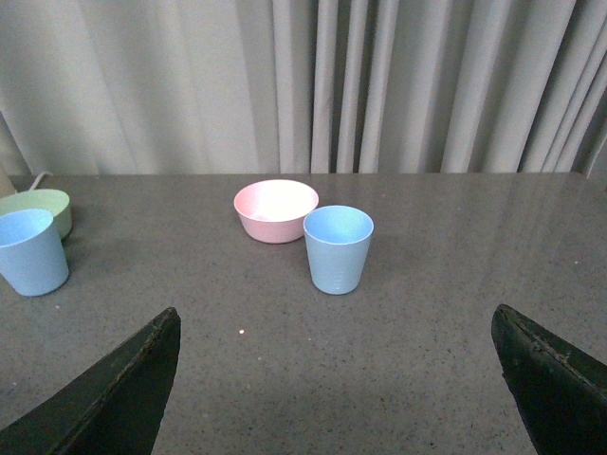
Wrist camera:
what is distance of point [236, 259] to the camera
No need to be exact. Tell me briefly.

Estimated at 49 centimetres.

what is distance of point [568, 257] to the camera
No need to be exact. Tell me briefly.

Estimated at 49 centimetres.

what is distance of point [457, 370] to the camera
No need to be exact. Tell me briefly.

Estimated at 35 centimetres.

